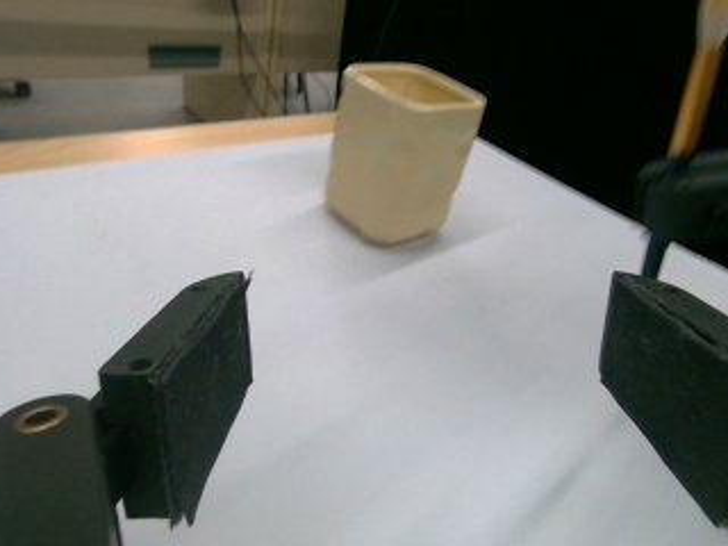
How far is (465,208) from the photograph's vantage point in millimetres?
448

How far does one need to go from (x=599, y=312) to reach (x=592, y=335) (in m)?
0.033

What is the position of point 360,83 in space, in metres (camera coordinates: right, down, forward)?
(-0.002, -0.124, 0.322)

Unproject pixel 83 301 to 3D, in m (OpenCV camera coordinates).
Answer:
(-0.152, 0.015, 0.270)

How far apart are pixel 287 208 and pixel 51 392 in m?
0.212

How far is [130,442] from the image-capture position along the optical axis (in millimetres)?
66

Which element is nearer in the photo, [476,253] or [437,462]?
[437,462]

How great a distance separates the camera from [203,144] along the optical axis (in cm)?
48.3

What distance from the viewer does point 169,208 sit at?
357 mm

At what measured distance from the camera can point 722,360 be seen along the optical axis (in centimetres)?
6.9

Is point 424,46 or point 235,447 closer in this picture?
point 235,447

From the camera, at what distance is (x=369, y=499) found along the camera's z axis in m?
0.209

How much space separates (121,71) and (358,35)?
26.16 inches

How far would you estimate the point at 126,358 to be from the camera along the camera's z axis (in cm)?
6.8

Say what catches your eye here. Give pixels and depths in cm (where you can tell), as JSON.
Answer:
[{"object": "cup", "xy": [403, 149], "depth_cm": 31.7}, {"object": "brush", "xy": [701, 78]}]

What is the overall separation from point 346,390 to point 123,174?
0.255 m

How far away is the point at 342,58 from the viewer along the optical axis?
1502mm

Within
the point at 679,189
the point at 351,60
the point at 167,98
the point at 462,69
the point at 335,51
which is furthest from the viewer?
the point at 167,98
